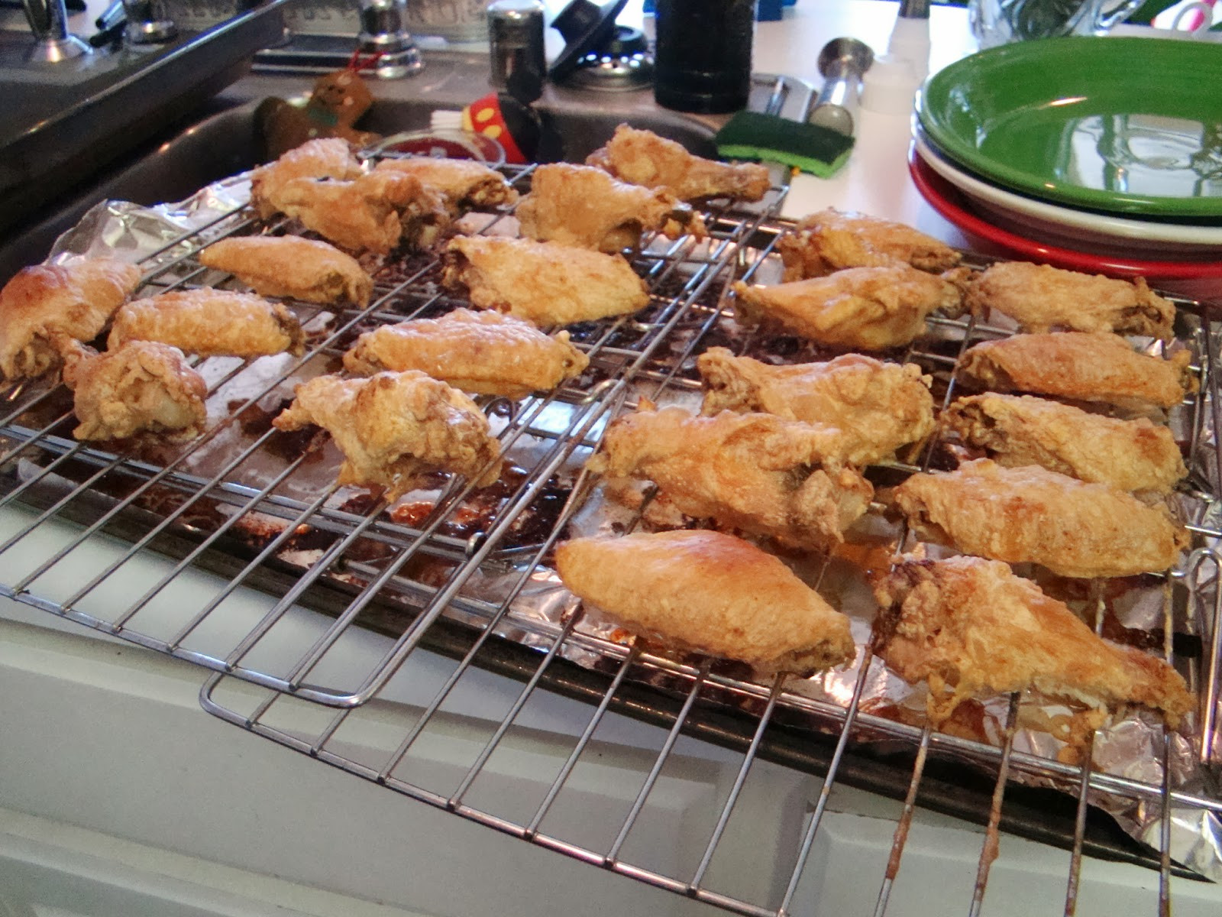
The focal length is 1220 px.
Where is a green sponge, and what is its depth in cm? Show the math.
Location: (783, 142)
Endpoints: (718, 131), (851, 152)
Span in the image = √((851 − 718)² + (152 − 131)²) = 135 px
True span ≈ 10.5 cm
Distance from the camera = focal length × true span / span in the image = 1220 × 10.5 / 135 = 94.9 cm
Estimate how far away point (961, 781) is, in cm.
56.3
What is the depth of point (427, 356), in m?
0.709
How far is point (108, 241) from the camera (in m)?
0.866
